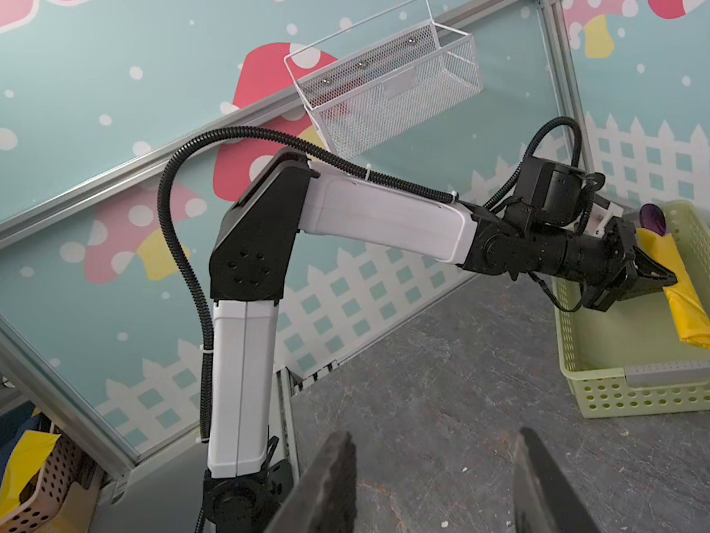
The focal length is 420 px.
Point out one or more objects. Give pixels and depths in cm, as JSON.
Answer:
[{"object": "basket", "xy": [672, 393], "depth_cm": 40.7}, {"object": "paper napkin", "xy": [691, 308], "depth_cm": 43.8}, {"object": "round purple spoon bowl", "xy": [653, 217], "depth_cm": 53.3}]

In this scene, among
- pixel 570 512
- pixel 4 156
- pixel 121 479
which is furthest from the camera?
pixel 121 479

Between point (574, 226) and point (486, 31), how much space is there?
42.5 centimetres

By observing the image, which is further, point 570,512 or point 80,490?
point 80,490

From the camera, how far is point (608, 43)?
635 millimetres

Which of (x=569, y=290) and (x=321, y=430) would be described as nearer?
(x=569, y=290)

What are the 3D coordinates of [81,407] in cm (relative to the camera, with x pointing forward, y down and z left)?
(79.2, 20.2, 42.0)

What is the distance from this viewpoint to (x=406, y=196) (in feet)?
1.323

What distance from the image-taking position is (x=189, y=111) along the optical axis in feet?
2.212

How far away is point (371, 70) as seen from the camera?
2.234 feet

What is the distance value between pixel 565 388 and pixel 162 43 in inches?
28.10

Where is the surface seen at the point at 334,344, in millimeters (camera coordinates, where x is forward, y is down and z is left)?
(868, 138, 31)

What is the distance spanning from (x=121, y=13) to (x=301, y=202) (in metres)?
0.461

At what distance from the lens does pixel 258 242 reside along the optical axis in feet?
1.219

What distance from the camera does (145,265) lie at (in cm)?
74.3

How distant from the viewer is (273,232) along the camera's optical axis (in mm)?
371

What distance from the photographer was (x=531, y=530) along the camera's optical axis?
0.256ft

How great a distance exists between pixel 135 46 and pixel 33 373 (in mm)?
473
